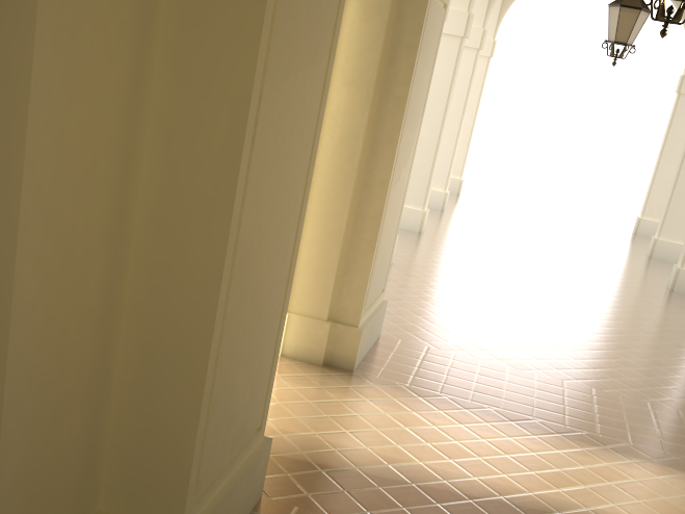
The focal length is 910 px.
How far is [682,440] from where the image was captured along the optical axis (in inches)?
342

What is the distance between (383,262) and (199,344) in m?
5.26

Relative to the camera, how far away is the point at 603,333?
12.4 m

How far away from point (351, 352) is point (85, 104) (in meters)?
5.54

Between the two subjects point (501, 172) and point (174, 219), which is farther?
point (501, 172)

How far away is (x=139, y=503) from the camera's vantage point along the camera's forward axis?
4.39 m

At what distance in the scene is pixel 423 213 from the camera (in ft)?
57.5

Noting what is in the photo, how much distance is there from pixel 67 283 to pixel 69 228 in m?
0.23

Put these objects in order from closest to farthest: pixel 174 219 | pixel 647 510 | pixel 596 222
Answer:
pixel 174 219 → pixel 647 510 → pixel 596 222

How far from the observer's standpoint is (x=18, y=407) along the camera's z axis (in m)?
3.42

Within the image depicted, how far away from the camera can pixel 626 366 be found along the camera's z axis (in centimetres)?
1093

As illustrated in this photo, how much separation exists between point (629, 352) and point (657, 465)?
394cm

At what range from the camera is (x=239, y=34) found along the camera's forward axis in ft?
12.9

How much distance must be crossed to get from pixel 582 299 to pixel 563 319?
6.01 feet

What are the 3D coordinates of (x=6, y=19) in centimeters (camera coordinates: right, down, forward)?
(-111, -78, 306)

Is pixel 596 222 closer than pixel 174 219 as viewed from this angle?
No

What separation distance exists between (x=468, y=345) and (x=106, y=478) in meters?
6.58

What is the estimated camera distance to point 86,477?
4211mm

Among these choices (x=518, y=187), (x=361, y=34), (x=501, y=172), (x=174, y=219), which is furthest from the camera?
(x=501, y=172)

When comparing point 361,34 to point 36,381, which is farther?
point 361,34

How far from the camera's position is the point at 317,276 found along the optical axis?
861cm

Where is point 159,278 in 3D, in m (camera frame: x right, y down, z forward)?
(-0.84, 0.10, 4.17)

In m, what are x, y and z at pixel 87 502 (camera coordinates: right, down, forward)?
(-1.24, 1.19, 4.29)
